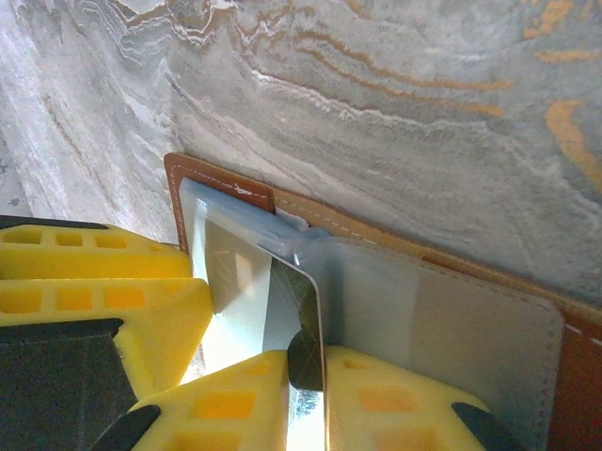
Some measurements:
From the wrist camera, does the brown leather cover @ <578, 406> show up left or right of the gripper?
Answer:
right
The brown leather cover @ <578, 406> — depth?
Answer:
about 5.5cm
